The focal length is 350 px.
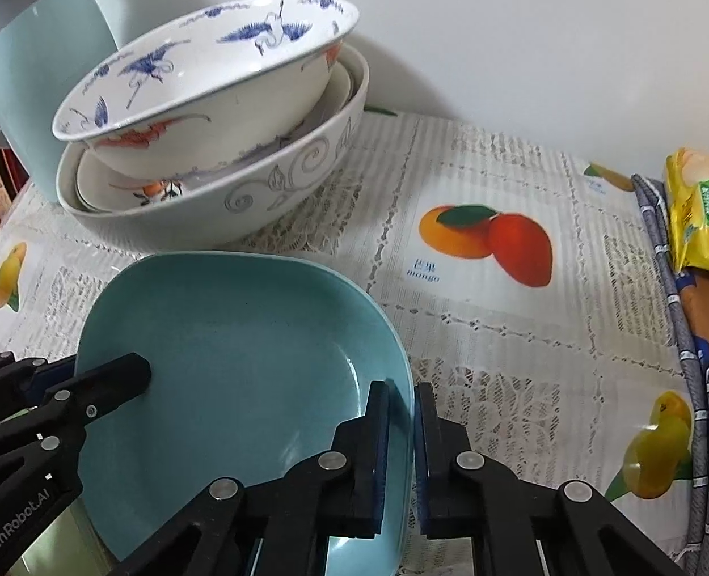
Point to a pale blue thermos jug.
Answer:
(42, 71)

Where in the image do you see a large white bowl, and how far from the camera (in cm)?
(258, 190), 13.3 cm

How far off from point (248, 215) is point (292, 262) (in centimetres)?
3.7

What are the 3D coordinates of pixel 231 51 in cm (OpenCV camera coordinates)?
(-9.7, -17.3, 20.4)

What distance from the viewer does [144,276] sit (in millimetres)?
132

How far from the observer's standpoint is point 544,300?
0.169 m

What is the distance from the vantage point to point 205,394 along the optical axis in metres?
0.140

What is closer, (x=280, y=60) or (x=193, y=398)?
(x=280, y=60)

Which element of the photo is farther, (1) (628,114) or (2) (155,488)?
(1) (628,114)

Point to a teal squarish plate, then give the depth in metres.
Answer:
[235,337], 0.145 metres

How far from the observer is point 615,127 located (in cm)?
20.9

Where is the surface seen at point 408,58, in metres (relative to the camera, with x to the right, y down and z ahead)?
(0.035, -0.177, 0.225)

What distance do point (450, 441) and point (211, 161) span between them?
5.63 inches

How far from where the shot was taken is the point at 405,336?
0.159 meters

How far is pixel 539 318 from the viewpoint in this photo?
163 mm

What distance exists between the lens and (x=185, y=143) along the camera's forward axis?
0.400 feet

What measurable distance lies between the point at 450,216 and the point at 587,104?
167mm

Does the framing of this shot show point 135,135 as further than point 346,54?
No

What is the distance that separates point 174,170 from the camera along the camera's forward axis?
0.439ft

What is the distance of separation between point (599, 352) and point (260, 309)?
172 millimetres
